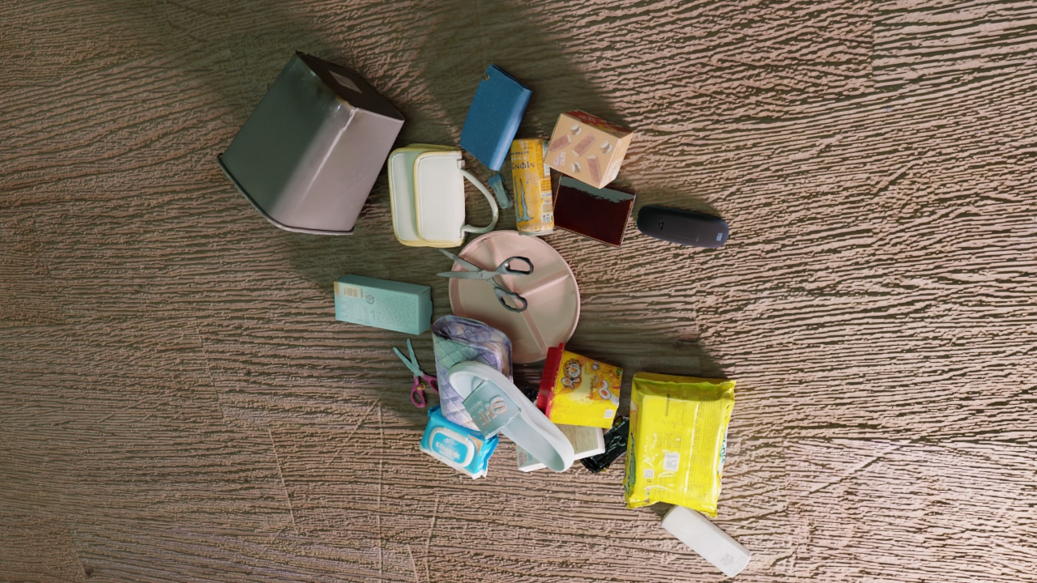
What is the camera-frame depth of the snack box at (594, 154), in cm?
107.6
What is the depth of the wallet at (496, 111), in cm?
112.0
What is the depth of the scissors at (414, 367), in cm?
134.9
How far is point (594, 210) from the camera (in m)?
1.132
